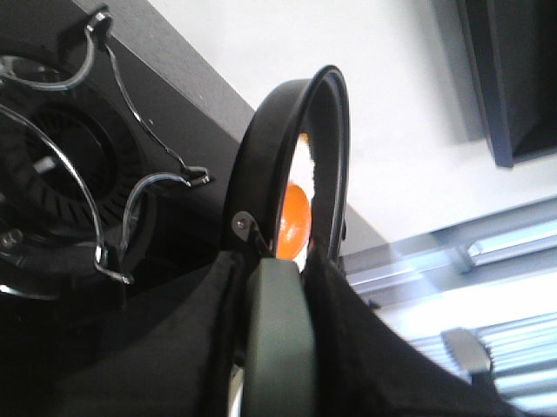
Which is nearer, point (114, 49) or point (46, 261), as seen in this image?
point (46, 261)

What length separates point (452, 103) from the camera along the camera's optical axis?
70.4 cm

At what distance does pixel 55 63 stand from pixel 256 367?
291mm

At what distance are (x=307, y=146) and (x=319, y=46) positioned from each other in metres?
0.341

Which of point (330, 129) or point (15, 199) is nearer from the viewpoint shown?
point (15, 199)

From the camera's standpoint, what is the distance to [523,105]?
66.7 centimetres

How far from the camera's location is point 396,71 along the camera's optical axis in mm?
628

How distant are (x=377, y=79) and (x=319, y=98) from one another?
16.18 inches

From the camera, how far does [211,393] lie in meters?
0.063

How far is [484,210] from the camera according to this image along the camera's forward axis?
108.4 cm

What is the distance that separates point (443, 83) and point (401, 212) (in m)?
0.437

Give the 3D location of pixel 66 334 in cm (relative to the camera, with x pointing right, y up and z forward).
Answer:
(-13.0, -8.9, 26.3)

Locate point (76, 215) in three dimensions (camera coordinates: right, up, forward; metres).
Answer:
(-0.124, -0.016, 0.263)

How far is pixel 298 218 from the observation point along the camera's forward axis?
247 millimetres

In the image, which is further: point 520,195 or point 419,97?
point 520,195

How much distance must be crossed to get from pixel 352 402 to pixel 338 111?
0.222 metres

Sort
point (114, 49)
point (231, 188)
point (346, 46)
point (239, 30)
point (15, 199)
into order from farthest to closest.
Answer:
point (346, 46) > point (239, 30) > point (114, 49) > point (15, 199) > point (231, 188)

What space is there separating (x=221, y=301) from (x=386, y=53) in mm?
570

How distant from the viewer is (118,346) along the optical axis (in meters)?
0.291

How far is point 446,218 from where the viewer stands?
1097mm

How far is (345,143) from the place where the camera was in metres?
0.289

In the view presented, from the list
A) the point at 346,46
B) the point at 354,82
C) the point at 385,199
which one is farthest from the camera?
the point at 385,199

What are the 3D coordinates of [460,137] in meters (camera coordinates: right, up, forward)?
(0.336, 0.095, 0.794)
